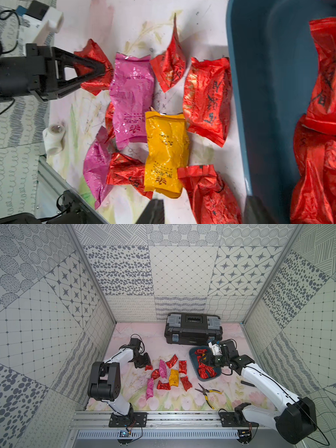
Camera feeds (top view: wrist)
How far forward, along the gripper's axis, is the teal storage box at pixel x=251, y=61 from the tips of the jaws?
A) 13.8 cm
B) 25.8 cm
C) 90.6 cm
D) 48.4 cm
A) 13.8 cm
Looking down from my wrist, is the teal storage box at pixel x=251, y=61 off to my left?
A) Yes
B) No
B) No
